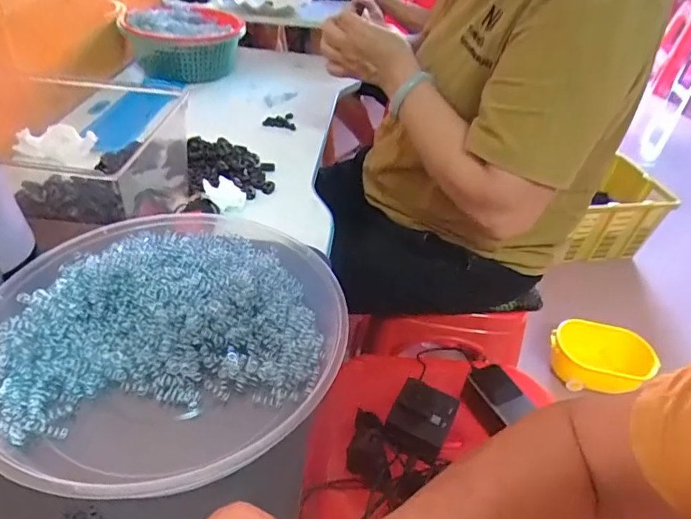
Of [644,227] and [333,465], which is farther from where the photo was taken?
[644,227]

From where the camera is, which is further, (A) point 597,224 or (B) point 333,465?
(A) point 597,224

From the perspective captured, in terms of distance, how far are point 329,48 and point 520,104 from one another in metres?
0.29

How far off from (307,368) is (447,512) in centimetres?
12.6

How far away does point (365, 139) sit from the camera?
1713 mm

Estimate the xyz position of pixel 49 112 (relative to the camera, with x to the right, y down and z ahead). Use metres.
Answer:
(-0.484, -0.241, 0.801)

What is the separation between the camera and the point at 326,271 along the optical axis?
370mm

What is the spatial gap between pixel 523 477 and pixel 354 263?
0.50 meters

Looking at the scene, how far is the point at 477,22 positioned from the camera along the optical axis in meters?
0.64

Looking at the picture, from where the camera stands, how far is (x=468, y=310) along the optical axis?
836 millimetres

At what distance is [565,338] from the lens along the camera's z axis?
1237mm

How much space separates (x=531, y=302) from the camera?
825 millimetres

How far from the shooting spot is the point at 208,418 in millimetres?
312

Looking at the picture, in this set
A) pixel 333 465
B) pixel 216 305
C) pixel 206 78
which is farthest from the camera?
pixel 206 78

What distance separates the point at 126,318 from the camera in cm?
34.3

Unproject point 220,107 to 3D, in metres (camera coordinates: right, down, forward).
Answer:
(-0.230, -0.279, 0.910)

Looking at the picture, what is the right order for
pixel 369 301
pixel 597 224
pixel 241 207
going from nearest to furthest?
1. pixel 241 207
2. pixel 369 301
3. pixel 597 224

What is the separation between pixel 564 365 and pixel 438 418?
765mm

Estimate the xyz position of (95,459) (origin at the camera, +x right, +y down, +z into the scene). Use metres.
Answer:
(-0.146, 0.117, 0.284)

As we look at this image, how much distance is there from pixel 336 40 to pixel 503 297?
46.6cm

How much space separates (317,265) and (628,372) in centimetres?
112.8

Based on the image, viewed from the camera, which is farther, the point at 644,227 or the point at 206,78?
the point at 644,227

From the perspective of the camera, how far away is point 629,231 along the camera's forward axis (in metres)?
1.62
